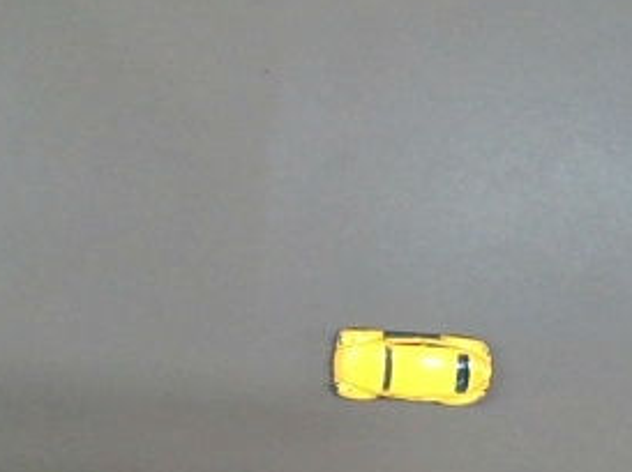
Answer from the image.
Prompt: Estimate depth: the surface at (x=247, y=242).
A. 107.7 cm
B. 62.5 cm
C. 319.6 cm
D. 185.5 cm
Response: B

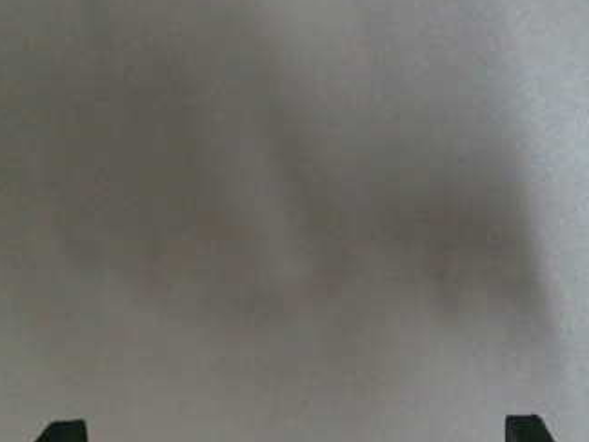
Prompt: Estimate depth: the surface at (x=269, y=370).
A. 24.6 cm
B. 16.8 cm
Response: A

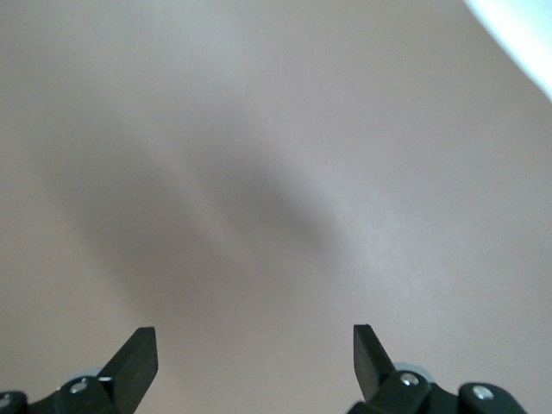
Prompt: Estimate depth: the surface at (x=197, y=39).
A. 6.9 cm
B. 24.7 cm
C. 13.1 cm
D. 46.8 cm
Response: D

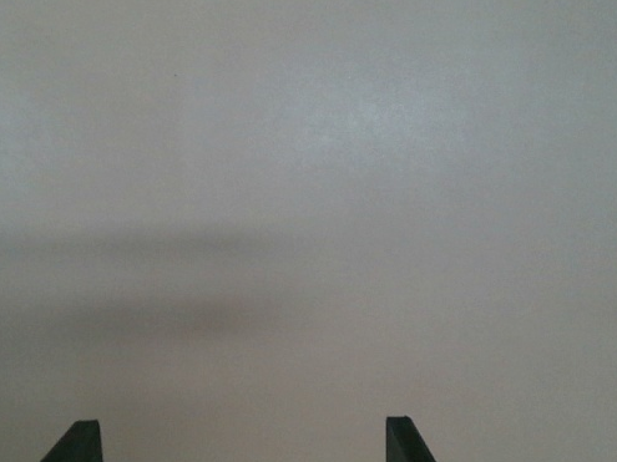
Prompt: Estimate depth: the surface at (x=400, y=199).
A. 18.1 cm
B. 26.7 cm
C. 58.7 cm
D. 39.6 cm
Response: C

